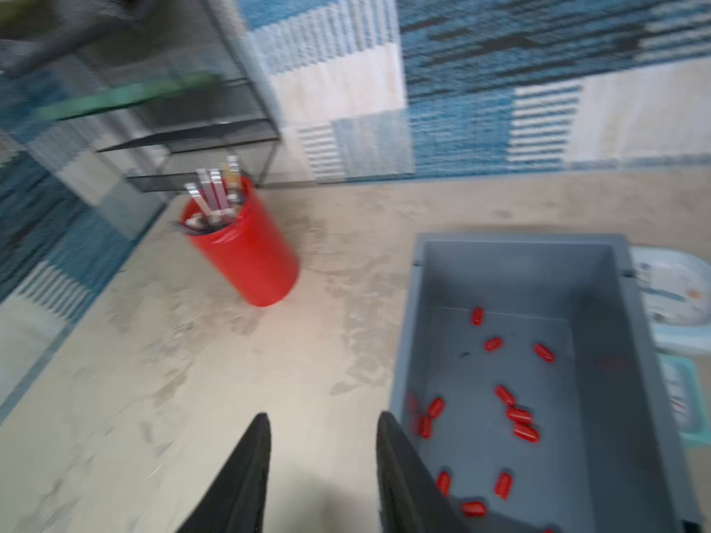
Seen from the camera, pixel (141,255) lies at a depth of 626 mm.
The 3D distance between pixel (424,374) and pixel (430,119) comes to 352 mm.
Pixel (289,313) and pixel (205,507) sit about 381 mm from each other.
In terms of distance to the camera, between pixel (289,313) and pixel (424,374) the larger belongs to pixel (289,313).
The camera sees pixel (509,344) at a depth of 340 mm.
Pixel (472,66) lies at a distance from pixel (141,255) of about 702 mm.
